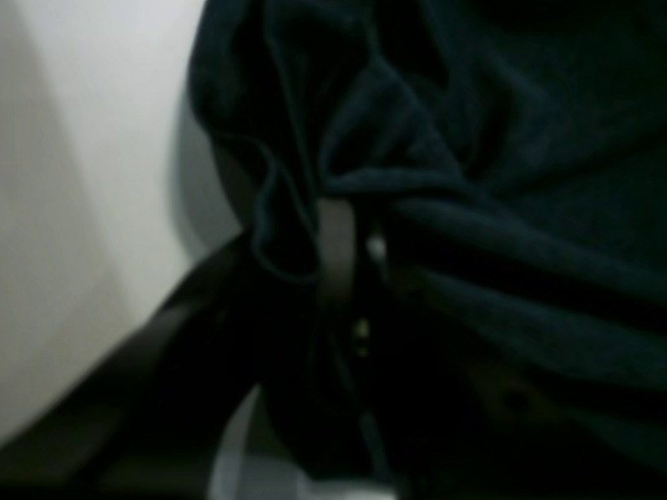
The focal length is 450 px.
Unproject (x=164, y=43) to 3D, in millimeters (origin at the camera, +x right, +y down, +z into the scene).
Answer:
(-50, -61, 131)

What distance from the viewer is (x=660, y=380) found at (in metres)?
0.128

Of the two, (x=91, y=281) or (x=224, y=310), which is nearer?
(x=224, y=310)

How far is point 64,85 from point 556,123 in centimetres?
14.2

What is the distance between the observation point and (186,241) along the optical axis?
125 mm

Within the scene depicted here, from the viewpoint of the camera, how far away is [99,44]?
129 mm

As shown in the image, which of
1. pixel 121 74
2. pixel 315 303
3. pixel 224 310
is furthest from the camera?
pixel 121 74

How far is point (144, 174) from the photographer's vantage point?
4.97 inches

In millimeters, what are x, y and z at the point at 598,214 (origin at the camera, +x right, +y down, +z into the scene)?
(75, -10, 133)

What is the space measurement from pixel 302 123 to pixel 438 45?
0.047 m

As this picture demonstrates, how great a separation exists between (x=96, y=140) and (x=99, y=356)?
0.199 ft

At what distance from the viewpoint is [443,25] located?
131mm

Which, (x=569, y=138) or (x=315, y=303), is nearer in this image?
(x=315, y=303)

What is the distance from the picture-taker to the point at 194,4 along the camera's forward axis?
0.133 meters

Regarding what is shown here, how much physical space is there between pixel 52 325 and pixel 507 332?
0.124 m

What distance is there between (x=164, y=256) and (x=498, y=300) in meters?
0.093

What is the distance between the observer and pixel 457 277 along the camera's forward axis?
0.125 metres

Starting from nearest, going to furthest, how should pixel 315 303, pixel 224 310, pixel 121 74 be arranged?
pixel 224 310 < pixel 315 303 < pixel 121 74

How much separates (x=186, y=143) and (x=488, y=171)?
0.281 feet

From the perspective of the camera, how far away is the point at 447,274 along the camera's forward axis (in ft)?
0.411

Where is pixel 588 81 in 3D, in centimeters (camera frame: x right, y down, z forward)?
(7.5, -5.0, 13.8)

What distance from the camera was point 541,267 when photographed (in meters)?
0.125

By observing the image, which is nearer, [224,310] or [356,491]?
[224,310]
